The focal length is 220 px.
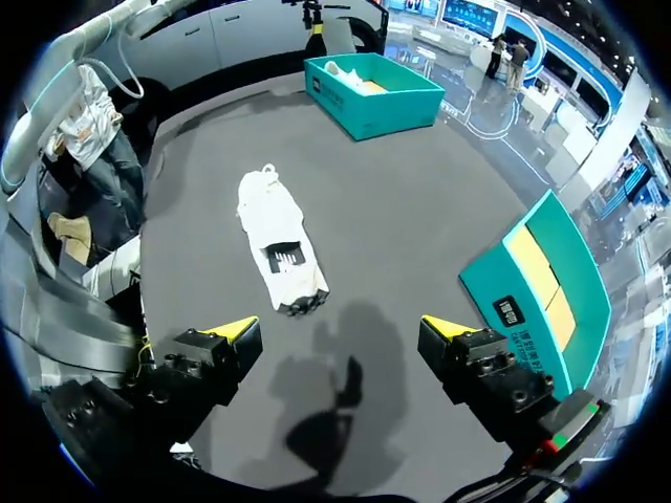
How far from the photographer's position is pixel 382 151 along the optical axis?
52.9cm

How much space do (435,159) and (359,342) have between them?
48.5 cm

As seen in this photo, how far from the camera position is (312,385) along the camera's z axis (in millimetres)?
289

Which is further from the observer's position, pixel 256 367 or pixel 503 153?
pixel 503 153

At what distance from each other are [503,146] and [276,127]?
2.663 ft

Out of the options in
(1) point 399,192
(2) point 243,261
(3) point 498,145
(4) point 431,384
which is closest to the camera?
(4) point 431,384

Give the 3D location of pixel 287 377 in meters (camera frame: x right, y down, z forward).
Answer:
(-0.081, 0.212, 0.292)

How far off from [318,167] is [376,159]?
0.473 feet

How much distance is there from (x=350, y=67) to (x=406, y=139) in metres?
0.415

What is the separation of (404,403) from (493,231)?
1.357 ft

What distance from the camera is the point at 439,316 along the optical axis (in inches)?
13.56

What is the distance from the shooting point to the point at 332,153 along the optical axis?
1.697 ft

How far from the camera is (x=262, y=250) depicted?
30.8 centimetres

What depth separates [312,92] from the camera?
633 mm

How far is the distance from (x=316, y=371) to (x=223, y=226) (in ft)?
1.069

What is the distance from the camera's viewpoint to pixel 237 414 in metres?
0.251

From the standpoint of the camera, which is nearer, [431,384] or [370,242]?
[431,384]

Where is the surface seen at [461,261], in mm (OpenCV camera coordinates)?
(242, 39, 395)

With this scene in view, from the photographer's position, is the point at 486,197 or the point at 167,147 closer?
the point at 486,197

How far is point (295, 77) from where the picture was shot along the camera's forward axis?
0.775m

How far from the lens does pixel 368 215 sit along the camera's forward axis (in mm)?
436

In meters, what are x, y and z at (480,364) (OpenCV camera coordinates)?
(0.051, 0.045, 0.060)

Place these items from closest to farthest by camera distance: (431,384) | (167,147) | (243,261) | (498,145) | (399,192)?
(431,384) → (243,261) → (399,192) → (167,147) → (498,145)
